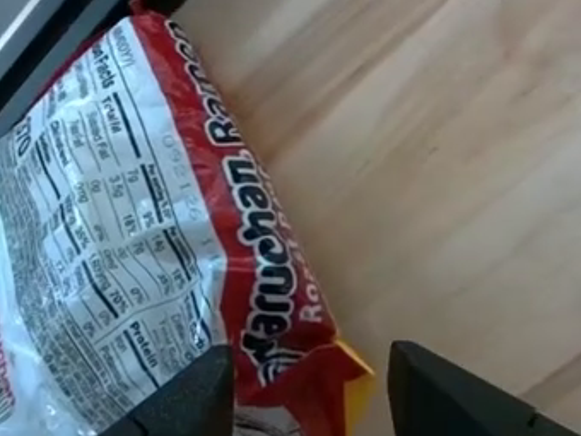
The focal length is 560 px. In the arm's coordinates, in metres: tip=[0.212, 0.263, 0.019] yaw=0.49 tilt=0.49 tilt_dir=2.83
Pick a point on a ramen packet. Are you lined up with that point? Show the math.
Ramen packet: at (106, 289)
Where the gripper would land: (323, 358)
Gap right in the image ≈ -0.046 m
Gap up in the image ≈ 0.014 m
Image right, in the arm's axes = (cos(yaw), sin(yaw)) = (cos(0.49), sin(0.49)) = (0.882, 0.471)
Image up, in the arm's axes = (-sin(yaw), cos(yaw)) = (-0.471, 0.882)
Move = gap right · image right + gap up · image up = -0.046 · (0.882, 0.471) + 0.014 · (-0.471, 0.882) = (-0.047, -0.009) m
Goal = tip + move = (0.212, 0.263) + (-0.047, -0.009) = (0.165, 0.254) m
Distance to move = √((-0.047)² + (-0.009)²) = 0.048 m
Lined up (within 0.02 m)? 0.048 ≥ 0.02, so no
